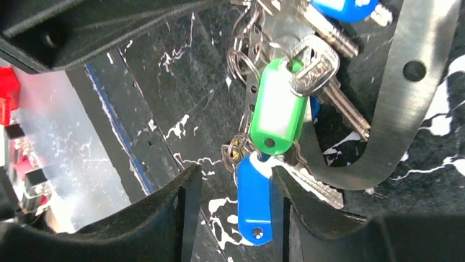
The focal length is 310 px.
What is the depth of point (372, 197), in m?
0.145
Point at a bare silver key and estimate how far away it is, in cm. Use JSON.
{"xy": [284, 1], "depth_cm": 12.8}
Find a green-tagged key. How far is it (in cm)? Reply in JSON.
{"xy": [280, 109], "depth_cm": 14.5}
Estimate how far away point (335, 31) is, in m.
0.126
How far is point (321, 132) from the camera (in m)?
0.154
